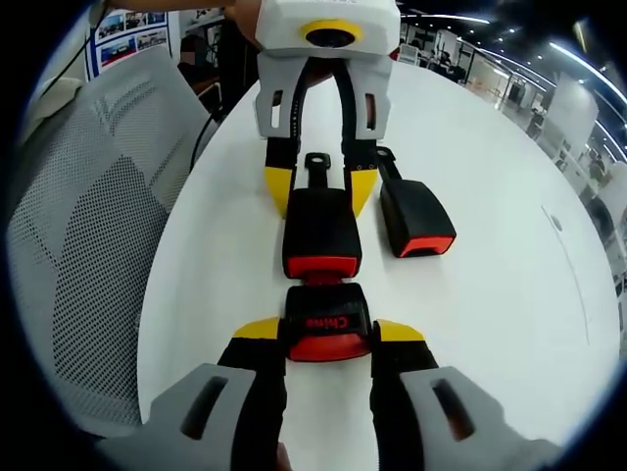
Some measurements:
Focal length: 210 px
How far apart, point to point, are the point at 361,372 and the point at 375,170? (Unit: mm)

142 mm.

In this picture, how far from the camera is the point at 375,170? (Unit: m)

0.148 m.

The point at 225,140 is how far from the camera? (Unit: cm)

26.5 cm.

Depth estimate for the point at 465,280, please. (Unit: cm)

15.0 cm.

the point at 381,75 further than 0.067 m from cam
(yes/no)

Yes.

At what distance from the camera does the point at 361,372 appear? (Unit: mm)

111 mm.

